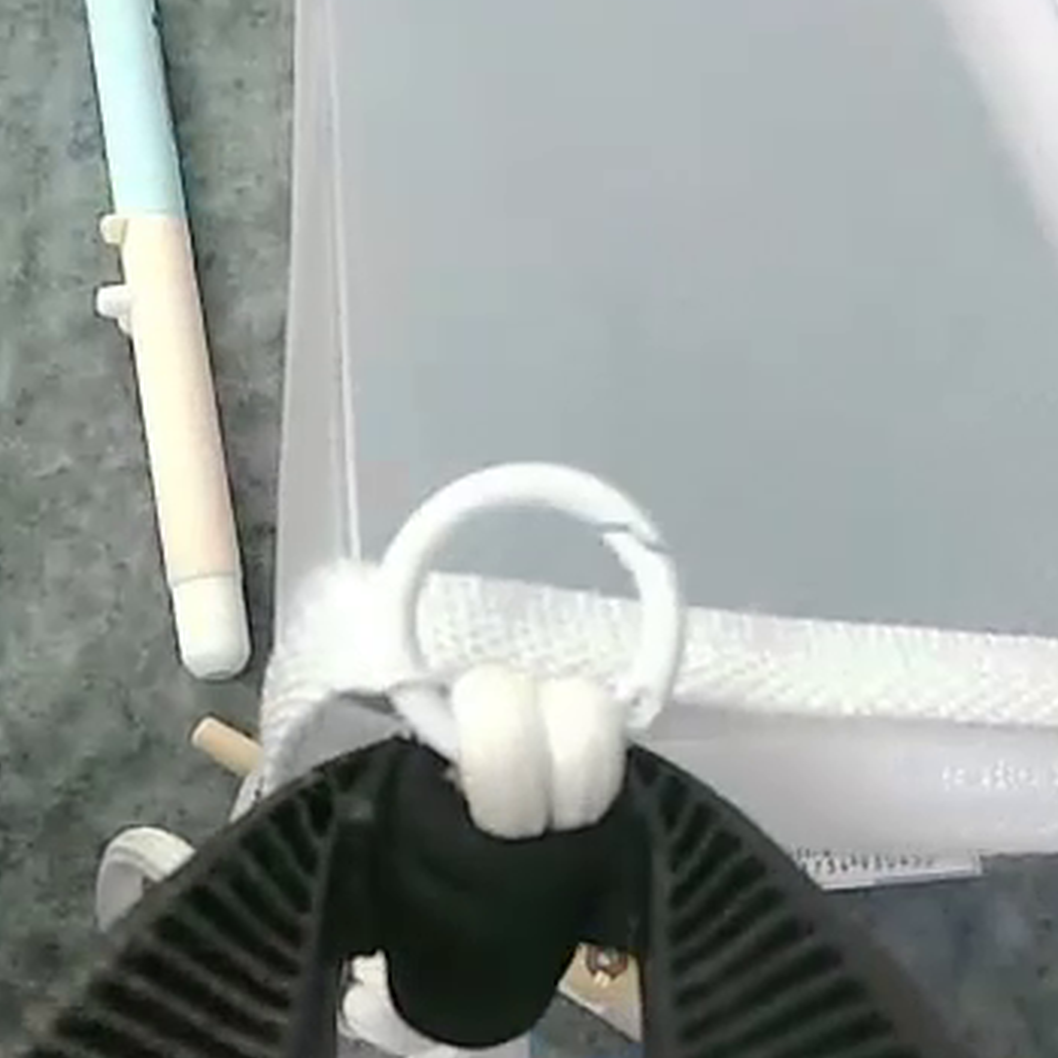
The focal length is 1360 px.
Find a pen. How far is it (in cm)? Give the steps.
Location: (159, 286)
Edges: (97, 307), (199, 291)
Size in the image = √((199 − 97)² + (307 − 291)²) = 103 px
True size ≈ 2.0 cm
Distance = focal length × true size / size in the image = 1360 × 2.0 / 103 = 26.4 cm
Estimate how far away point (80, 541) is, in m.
0.261
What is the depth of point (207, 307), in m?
0.278
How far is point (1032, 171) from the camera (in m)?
0.298
